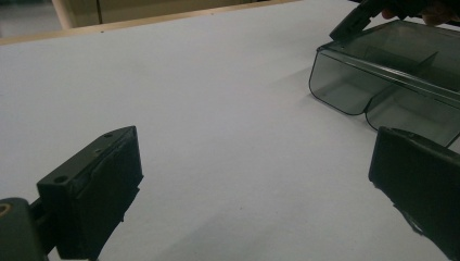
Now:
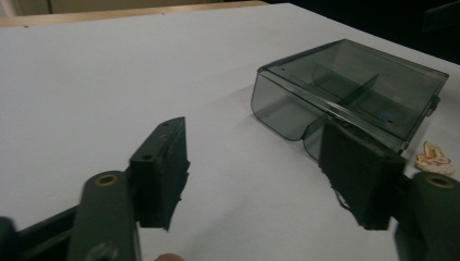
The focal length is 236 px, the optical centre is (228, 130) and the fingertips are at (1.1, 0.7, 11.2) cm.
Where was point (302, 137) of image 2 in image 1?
[364, 111]
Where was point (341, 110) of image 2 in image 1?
[411, 78]
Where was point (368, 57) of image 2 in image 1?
[425, 35]
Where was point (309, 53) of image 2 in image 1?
[365, 33]
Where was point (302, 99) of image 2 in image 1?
[365, 72]
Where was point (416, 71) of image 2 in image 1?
out of view
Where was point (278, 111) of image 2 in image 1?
[336, 90]
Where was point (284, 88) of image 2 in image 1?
[346, 63]
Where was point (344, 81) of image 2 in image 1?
[402, 59]
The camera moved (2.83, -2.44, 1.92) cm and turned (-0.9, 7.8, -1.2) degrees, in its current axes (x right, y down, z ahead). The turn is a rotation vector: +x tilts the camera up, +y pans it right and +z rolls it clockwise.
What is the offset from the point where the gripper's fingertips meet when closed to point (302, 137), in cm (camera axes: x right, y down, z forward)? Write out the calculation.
Same point in image 1: (364, 111)
Lens distortion: small
Without the rotation = (364, 111) rotated by (0.9, -7.8, 1.2) degrees = (325, 111)
Parallax in y = 111 - 137 = -26 px
Pixels from centre = 111 - 130 = -19 px
Depth = (focal length * move down - pixels from centre * move ahead) / parallax = (236 * (-2.44) - (-19) * 1.92) / (-26) = (-575.84 - (-36.48)) / (-26) = -539.36 / (-26) = 20.7 cm
Right of the camera = (x - centre x) * depth / focal length = (302 - 228) * 20.7 / 236 = 6.5 cm
Down from the camera = (y - centre y) * depth / focal length = (137 - 130) * 20.7 / 236 = 0.6 cm
From the fingertips = (right, down, depth) - fingertips = (6.5, 0.6, 20.7) - (1.1, 0.7, 11.2) = (5.4, -0.1, 9.5) cm
If I closed now, would that point be between the fingertips? no
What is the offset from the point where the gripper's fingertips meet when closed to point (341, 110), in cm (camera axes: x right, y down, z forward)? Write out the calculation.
Same point in image 1: (411, 78)
Lens distortion: small
Without the rotation = (411, 78) rotated by (0.9, -7.8, 1.2) degrees = (366, 82)
Parallax in y = 82 - 110 = -28 px
Pixels from centre = 82 - 130 = -48 px
Depth = (focal length * move down - pixels from centre * move ahead) / parallax = (236 * (-2.44) - (-48) * 1.92) / (-28) = (-575.84 - (-92.16)) / (-28) = -483.68 / (-28) = 17.3 cm
Right of the camera = (x - centre x) * depth / focal length = (341 - 228) * 17.3 / 236 = 8.3 cm
Down from the camera = (y - centre y) * depth / focal length = (110 - 130) * 17.3 / 236 = -1.5 cm
From the fingertips = (right, down, depth) - fingertips = (8.3, -1.5, 17.3) - (1.1, 0.7, 11.2) = (7.2, -2.2, 6.1) cm
If I closed now, would that point be between the fingertips? no
